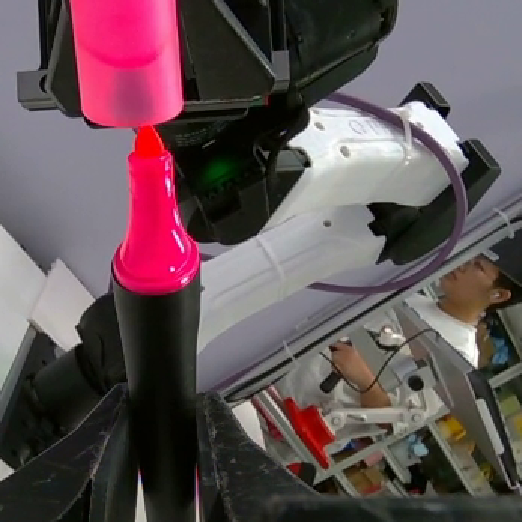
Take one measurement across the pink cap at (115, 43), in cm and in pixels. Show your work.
Real size ≈ 1.4 cm
Endpoints: (75, 47), (178, 39)
Size in the image = √((178 − 75)² + (47 − 39)²) = 103 px
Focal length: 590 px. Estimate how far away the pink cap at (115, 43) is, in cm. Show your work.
Depth = focal length × real size ÷ size in the image = 590 × 1.4 ÷ 103 = 8.0 cm
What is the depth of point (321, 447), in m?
1.537
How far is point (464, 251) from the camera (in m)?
0.783
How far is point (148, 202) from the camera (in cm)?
9.8
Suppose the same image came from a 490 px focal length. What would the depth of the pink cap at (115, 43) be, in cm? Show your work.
Depth = focal length × real size ÷ size in the image = 490 × 1.4 ÷ 103 = 6.7 cm
